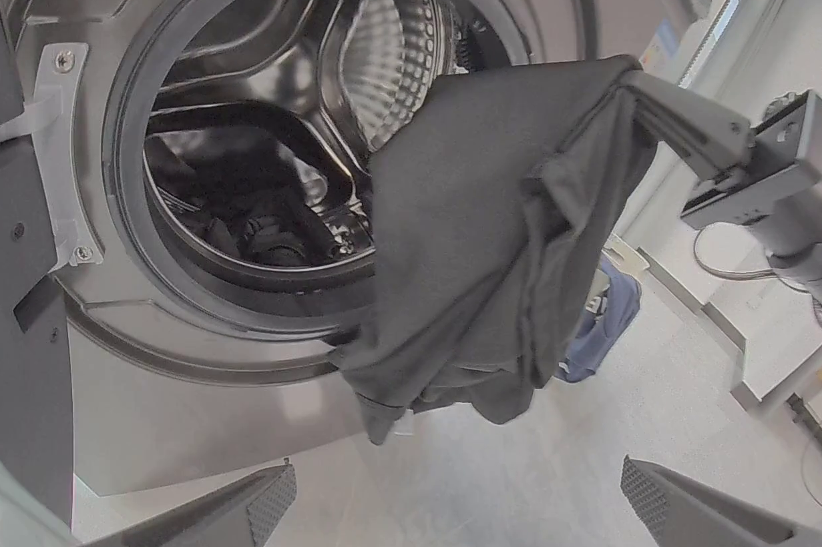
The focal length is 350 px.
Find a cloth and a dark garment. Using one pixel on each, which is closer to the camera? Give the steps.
Cloth: pixel (609, 311), depth ≈ 67.8 cm
Dark garment: pixel (499, 197), depth ≈ 15.6 cm
Comparison: 15.6 < 67.8
Closer to the camera: dark garment
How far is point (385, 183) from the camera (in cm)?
17.3
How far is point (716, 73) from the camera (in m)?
1.44
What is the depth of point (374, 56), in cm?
44.1
